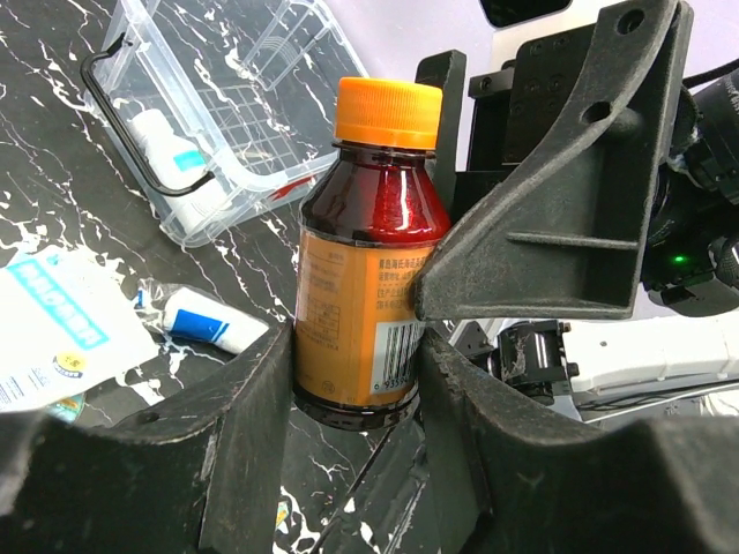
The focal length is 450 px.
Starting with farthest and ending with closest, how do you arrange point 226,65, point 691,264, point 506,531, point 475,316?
point 226,65 > point 691,264 > point 475,316 > point 506,531

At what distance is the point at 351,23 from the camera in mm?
706

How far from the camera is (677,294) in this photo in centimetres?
25.4

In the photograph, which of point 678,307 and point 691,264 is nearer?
point 691,264

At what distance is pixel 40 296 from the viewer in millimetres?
275

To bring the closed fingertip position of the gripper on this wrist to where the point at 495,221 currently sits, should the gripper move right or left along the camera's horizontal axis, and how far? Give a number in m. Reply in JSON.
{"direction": "right", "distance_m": 0.039}

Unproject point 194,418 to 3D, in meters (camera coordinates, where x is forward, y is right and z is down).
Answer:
(0.075, -0.028, 0.023)

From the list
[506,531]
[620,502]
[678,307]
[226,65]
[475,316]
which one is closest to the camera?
[620,502]

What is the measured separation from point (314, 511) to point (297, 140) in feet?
1.275

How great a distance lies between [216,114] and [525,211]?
407 millimetres

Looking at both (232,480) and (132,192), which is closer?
(232,480)

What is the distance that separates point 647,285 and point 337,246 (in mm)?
222

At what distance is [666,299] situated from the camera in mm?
259

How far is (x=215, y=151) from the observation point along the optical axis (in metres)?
0.298

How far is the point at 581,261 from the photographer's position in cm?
15.1

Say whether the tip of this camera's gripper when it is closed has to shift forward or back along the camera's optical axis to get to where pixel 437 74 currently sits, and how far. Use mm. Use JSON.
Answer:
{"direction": "forward", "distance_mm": 49}

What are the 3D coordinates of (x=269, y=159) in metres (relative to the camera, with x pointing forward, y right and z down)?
(0.485, -0.098, -0.129)

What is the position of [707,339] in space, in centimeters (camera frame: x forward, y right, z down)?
(41.1, 31.8, 5.5)

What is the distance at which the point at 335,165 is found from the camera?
0.404 feet

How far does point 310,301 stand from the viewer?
5.05 inches

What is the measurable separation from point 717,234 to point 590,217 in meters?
0.138

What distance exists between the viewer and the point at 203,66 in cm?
46.6

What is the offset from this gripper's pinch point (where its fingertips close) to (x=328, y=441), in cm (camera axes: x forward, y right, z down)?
(26.4, -2.8, 12.9)

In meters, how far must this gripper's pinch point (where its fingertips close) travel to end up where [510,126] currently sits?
0.110

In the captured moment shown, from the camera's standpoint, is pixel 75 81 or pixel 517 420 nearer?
pixel 517 420

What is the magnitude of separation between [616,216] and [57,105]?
0.396 m

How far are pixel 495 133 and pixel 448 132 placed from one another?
0.082 feet
